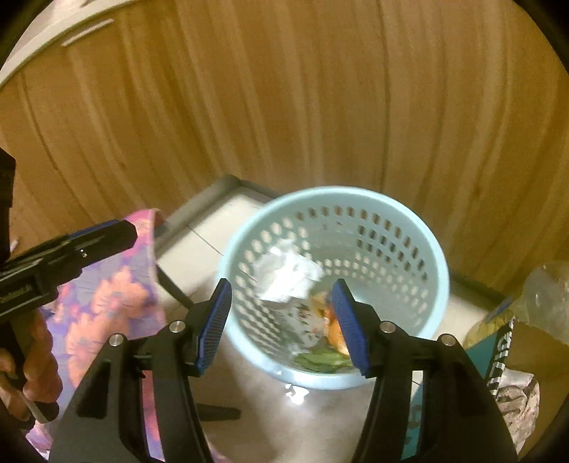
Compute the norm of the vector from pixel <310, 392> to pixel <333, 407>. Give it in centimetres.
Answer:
Approximately 5.7 centimetres
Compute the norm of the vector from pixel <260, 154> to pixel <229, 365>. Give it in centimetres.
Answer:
Approximately 50.9 centimetres
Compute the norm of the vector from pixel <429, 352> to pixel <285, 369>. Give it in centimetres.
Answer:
Approximately 13.5 centimetres
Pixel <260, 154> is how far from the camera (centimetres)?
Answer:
Approximately 53.7 centimetres
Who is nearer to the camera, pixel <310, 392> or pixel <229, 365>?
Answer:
Pixel <310, 392>
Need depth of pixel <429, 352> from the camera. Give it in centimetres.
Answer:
Approximately 6.1 centimetres
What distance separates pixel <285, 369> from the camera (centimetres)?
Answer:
Approximately 16.2 centimetres
